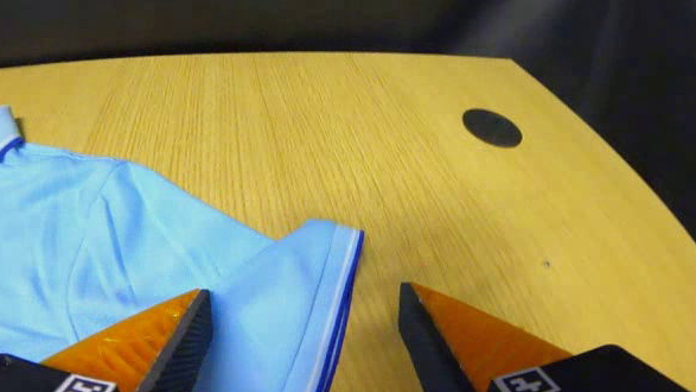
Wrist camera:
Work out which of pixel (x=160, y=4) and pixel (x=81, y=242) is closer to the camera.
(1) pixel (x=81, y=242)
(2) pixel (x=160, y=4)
1
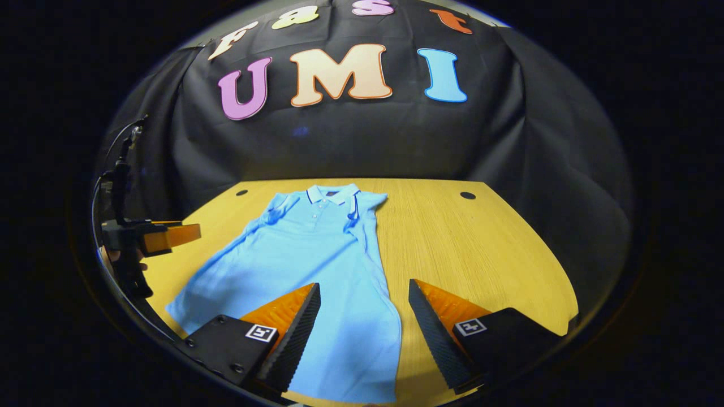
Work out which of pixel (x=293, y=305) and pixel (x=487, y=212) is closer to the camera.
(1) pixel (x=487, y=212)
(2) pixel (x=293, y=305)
2
